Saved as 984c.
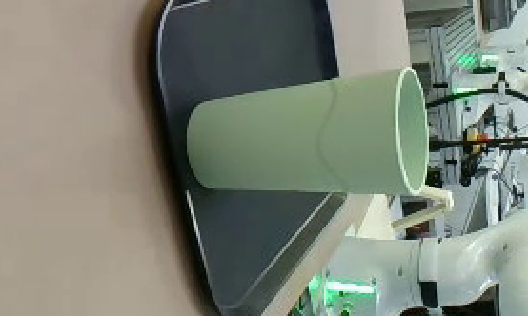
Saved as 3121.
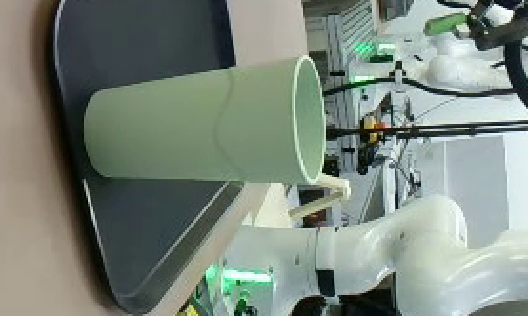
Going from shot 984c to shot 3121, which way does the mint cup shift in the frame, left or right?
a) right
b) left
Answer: b
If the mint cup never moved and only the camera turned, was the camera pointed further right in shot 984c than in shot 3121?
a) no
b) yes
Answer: a
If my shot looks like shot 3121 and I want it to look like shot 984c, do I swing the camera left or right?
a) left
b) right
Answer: a
